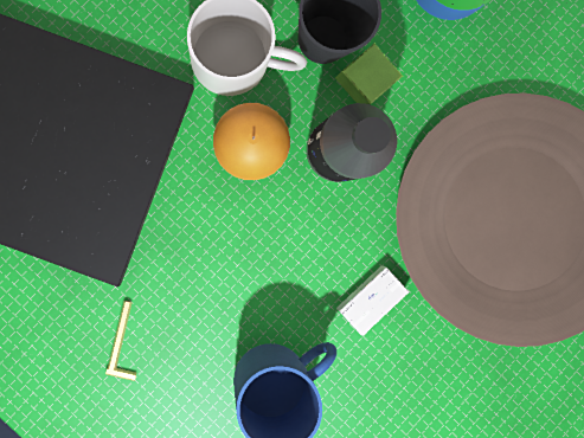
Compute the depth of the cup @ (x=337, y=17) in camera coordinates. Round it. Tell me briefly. About 77 centimeters from the camera.
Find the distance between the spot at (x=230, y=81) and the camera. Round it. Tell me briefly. Approximately 68 centimeters.
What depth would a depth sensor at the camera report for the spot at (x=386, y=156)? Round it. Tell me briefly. Roughly 65 centimeters from the viewpoint.
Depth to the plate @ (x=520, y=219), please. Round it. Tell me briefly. Depth: 80 centimeters.
